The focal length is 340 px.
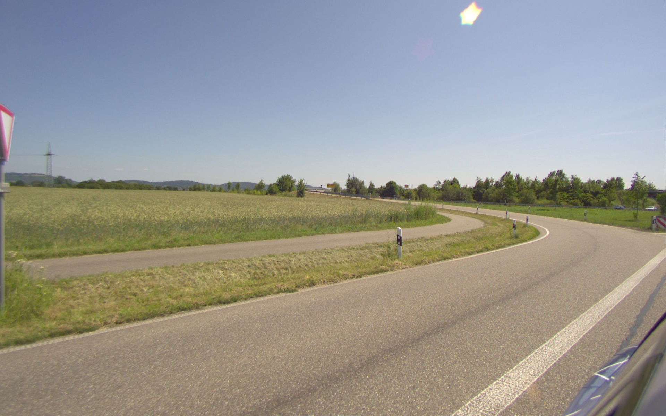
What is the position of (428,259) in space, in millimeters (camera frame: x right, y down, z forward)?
(2778, 1466, 9541)

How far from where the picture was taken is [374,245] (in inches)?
481

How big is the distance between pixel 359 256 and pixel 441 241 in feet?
18.9

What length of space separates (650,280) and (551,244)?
7483 mm

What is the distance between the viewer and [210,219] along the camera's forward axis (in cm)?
1485

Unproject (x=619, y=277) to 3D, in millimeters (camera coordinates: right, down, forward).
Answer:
(6176, 1503, 7309)

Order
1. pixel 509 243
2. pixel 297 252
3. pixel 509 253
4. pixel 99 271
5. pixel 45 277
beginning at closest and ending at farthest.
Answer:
1. pixel 45 277
2. pixel 99 271
3. pixel 297 252
4. pixel 509 253
5. pixel 509 243

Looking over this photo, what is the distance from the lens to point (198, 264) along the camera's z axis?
8221mm

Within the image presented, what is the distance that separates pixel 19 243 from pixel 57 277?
4.89m

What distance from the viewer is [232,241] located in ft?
41.0

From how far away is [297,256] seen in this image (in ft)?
31.9

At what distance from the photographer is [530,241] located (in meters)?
15.3

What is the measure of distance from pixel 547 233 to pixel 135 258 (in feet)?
67.3

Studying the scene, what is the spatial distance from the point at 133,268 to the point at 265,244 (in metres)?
4.99

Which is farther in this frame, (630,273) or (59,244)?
(59,244)

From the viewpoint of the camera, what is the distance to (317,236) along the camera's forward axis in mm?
14492

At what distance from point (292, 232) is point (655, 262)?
11880 mm

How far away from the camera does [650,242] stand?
47.6ft

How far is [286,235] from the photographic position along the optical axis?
1413 cm

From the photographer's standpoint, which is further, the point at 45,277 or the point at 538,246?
the point at 538,246

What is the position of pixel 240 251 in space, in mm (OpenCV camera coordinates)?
(-2720, 1416, 10671)

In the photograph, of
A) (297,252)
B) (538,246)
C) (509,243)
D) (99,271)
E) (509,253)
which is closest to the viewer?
(99,271)
